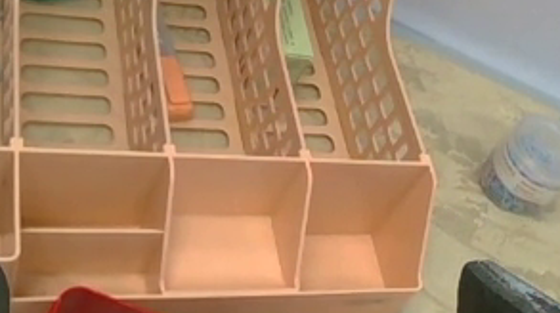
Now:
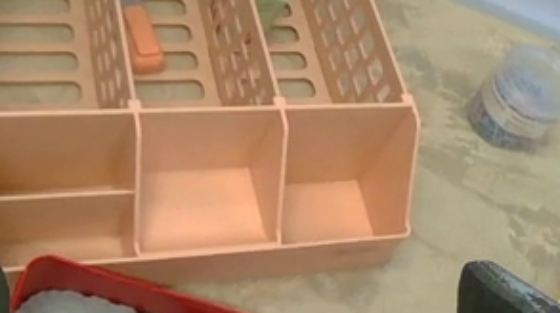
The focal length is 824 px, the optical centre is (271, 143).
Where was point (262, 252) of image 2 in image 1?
[280, 297]
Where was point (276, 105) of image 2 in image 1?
[301, 157]
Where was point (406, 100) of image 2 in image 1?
[423, 159]
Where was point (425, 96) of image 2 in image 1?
[439, 158]
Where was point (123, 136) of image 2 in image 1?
[156, 178]
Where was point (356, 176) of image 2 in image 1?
[370, 231]
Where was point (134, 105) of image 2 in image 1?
[169, 150]
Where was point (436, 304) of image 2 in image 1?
out of view
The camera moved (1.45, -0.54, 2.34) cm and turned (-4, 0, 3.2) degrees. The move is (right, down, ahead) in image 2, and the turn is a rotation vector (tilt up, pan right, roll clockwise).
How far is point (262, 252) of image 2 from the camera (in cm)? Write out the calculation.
In image 1: (280, 297)
Lens distortion: small
With the camera's turn undone = (280, 297) rotated by (4, 0, -3.2) degrees = (287, 237)
Parallax in x = 287 − 262 = 25 px
Pixels from centre = 287 − 271 = 16 px
Depth = (focal length × move right − pixels from centre × move ahead) / parallax = (824 × 1.45 − 16 × 2.34) / 25 = (1194.8 − 37.44) / 25 = 1157.36 / 25 = 46.3 cm
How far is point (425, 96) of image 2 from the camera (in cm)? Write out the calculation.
In image 1: (439, 158)
Lens distortion: small
With the camera's turn undone = (439, 158) rotated by (4, 0, -3.2) degrees = (438, 91)
Parallax in x = 438 − 425 = 13 px
Pixels from centre = 438 − 271 = 167 px
Depth = (focal length × move right − pixels from centre × move ahead) / parallax = (824 × 1.45 − 167 × 2.34) / 13 = (1194.8 − 390.78) / 13 = 804.02 / 13 = 61.8 cm
